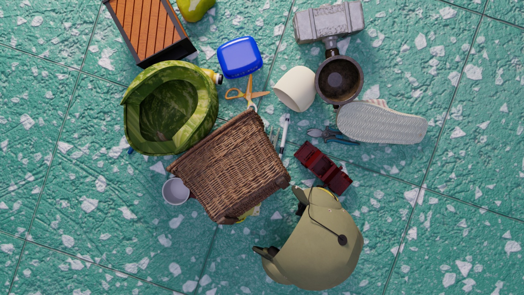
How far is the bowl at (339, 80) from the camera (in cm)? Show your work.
Opposite edges: (338, 54), (338, 105)
Real span parallel to the image plane ≈ 12.9 cm
Span in the image = 105 - 54 = 51 px
Focal length ≈ 380 px
Depth = focal length * real span / span in the image = 380 * 12.9 / 51 = 96.1 cm
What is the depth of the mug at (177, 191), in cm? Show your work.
Opposite edges: (166, 180), (183, 203)
Real span parallel to the image plane ≈ 7.6 cm
Span in the image = sqrt((183 - 166)^2 + (203 - 180)^2) = 29 px
Depth = focal length * real span / span in the image = 380 * 7.6 / 29 = 99.6 cm
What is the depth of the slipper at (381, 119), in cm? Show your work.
Opposite edges: (335, 119), (427, 123)
Real span parallel to the image plane ≈ 24.5 cm
Span in the image = sqrt((427 - 335)^2 + (123 - 119)^2) = 92 px
Depth = focal length * real span / span in the image = 380 * 24.5 / 92 = 101.2 cm
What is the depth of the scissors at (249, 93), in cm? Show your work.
Opposite edges: (226, 91), (257, 111)
Real span parallel to the image plane ≈ 10.1 cm
Span in the image = sqrt((257 - 226)^2 + (111 - 91)^2) = 37 px
Depth = focal length * real span / span in the image = 380 * 10.1 / 37 = 103.7 cm
